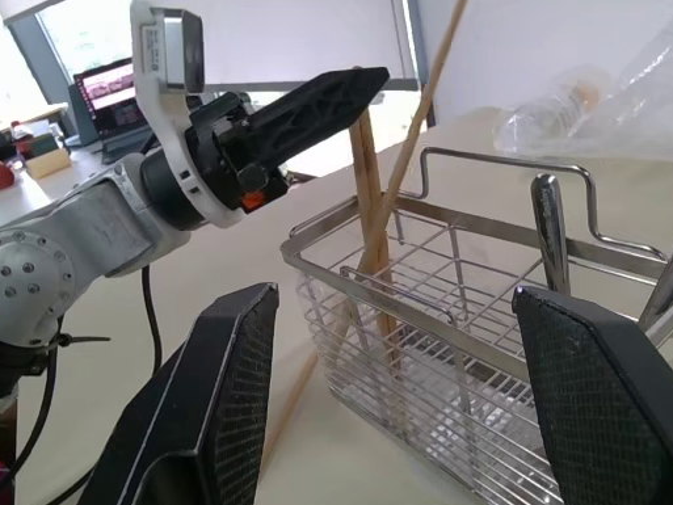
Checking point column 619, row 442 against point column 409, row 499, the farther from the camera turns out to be point column 409, row 499.
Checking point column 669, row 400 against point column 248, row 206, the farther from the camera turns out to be point column 248, row 206.
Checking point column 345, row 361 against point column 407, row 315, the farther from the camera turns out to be point column 345, row 361.
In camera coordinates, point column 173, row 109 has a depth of 25 cm.
